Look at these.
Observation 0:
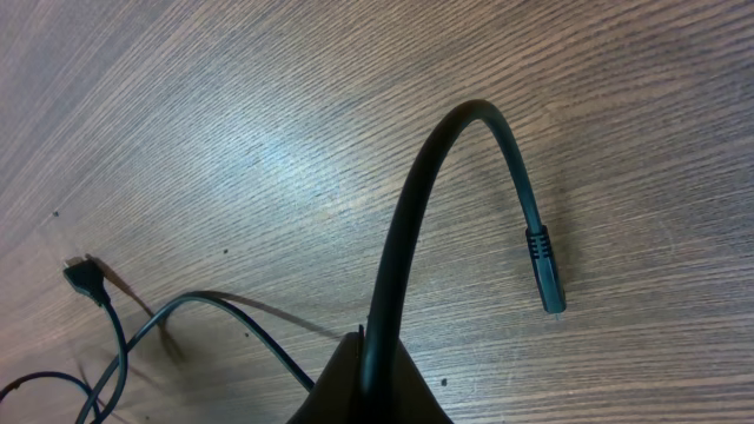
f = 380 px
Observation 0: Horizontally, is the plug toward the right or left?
left
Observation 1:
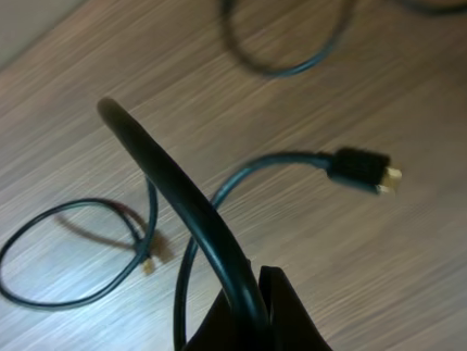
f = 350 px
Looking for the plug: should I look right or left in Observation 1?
right
